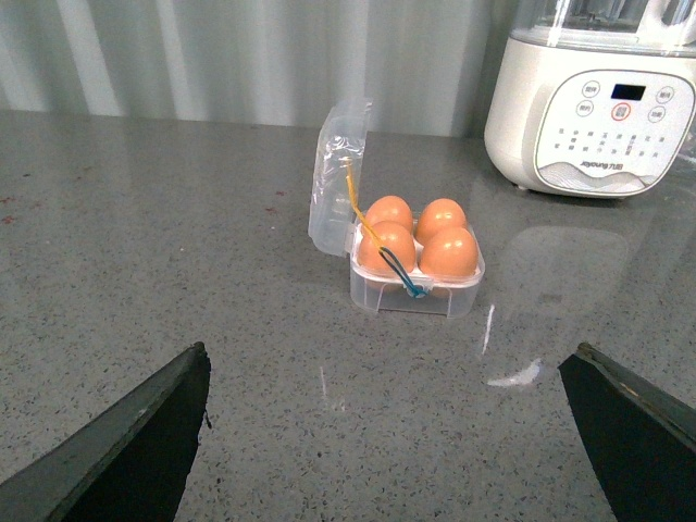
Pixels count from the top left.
Question: In which direction and by how much should the end effector translate sideways to align with the egg @ (443, 214)?
Answer: right 2.7 inches

Question: Along the approach axis only, how far from the fingertips to the egg @ (443, 214)?
Answer: about 9.5 inches

